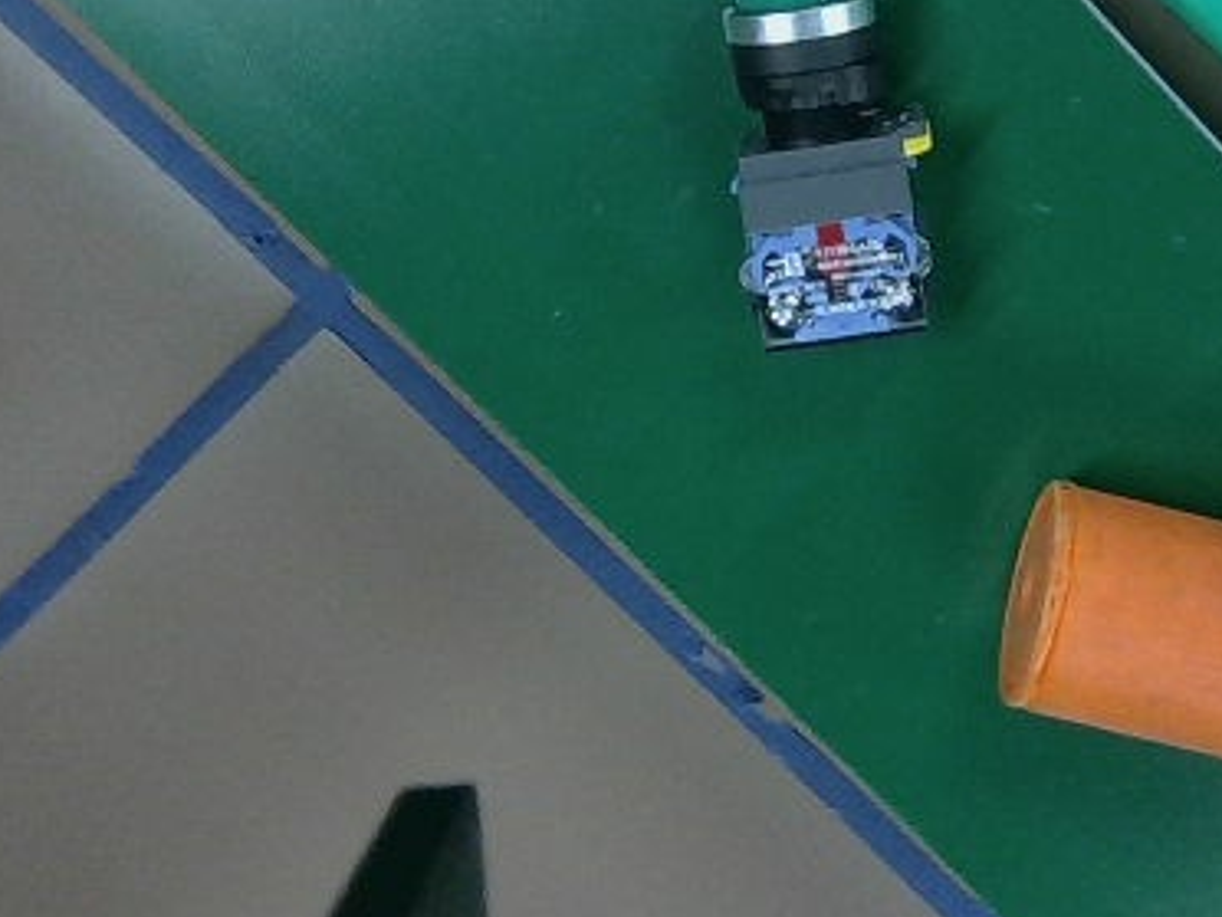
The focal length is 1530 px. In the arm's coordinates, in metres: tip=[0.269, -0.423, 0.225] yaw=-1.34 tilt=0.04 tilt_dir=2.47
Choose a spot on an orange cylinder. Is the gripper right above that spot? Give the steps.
Orange cylinder: pixel (1187, 629)
Spot straight below the gripper: (904, 431)
Offset right in the picture ≈ 0.055 m
Offset up in the picture ≈ -0.034 m
Picture right, in the arm's axes = (cos(yaw), sin(yaw)) = (cos(-1.34), sin(-1.34)) = (0.229, -0.973)
Picture up, in the arm's axes = (-sin(yaw), cos(yaw)) = (0.973, 0.229)
Move = offset right * picture right + offset up * picture up = 0.055 * (0.229, -0.973) + (-0.034) * (0.973, 0.229) = (-0.020, -0.061) m
Goal = tip + move = (0.269, -0.423) + (-0.020, -0.061) = (0.249, -0.484) m
Length of the move = sqrt((-0.020)^2 + (-0.061)^2) = 0.064 m
Lined up (within 0.02 m)? 0.064 >= 0.02, so no
